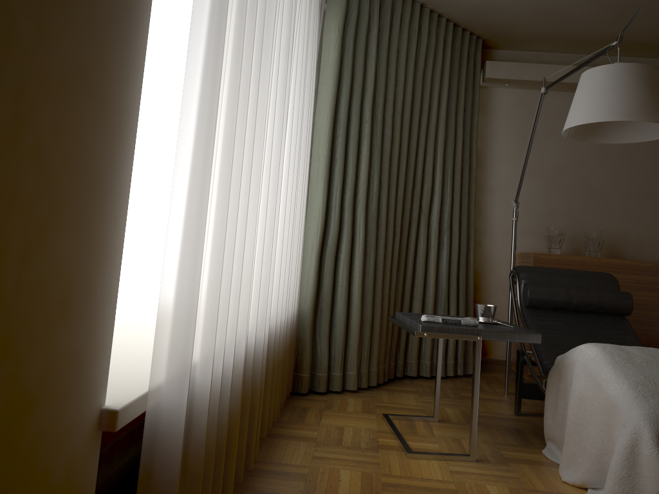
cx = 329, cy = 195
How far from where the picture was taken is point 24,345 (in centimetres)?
75

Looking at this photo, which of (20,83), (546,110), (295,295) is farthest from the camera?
(546,110)

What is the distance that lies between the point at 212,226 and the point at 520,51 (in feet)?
12.5

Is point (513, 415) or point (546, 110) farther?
point (546, 110)

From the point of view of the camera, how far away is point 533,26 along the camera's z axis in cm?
399

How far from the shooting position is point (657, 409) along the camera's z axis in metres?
1.79

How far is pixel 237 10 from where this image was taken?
4.44 feet

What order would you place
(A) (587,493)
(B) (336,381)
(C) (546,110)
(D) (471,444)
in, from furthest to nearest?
(C) (546,110) > (B) (336,381) > (D) (471,444) > (A) (587,493)

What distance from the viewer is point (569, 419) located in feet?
7.15

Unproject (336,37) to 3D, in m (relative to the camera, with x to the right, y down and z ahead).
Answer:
(0.04, -0.90, 3.25)

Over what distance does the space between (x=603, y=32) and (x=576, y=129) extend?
1694mm

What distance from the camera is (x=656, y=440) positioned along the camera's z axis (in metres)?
1.71

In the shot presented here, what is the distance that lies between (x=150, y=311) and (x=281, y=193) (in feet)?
2.42

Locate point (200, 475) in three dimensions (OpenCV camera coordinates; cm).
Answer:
(-28, 61, 124)

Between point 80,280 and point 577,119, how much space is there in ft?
7.21

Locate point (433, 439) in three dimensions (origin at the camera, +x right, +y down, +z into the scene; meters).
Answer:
(0.46, 1.08, 2.51)

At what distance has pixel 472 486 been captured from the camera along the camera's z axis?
201 cm

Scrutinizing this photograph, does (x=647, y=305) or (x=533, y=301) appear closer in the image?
(x=533, y=301)

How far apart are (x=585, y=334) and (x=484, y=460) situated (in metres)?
1.04

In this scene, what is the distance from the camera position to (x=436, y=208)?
12.7 feet

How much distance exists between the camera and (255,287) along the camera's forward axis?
1847 mm

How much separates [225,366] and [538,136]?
358 cm
